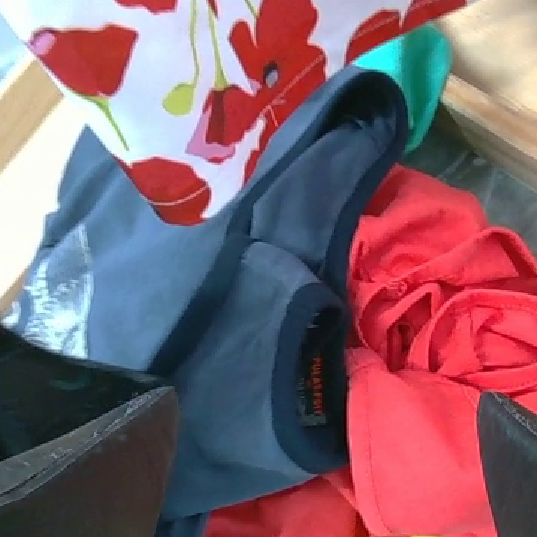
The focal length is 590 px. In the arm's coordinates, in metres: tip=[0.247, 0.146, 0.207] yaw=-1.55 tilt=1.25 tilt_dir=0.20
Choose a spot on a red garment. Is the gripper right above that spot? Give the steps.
Red garment: pixel (461, 317)
Where the gripper would land: (452, 449)
Error right in the image ≈ -0.002 m
Error up in the image ≈ 0.063 m
Image right, in the arm's axes = (cos(yaw), sin(yaw)) = (cos(-1.55), sin(-1.55)) = (0.021, -1.000)
Image up, in the arm's axes = (-sin(yaw), cos(yaw)) = (1.000, 0.021)
Move = error right × image right + error up × image up = -0.002 × (0.021, -1.000) + 0.063 × (1.000, 0.021) = (0.063, 0.003) m
New position = tip + move = (0.247, 0.146) + (0.063, 0.003) = (0.310, 0.149) m
Length of the move = √(0.063² + 0.003²) = 0.063 m
Lined up (within 0.02 m)? 0.063 ≥ 0.02, so no
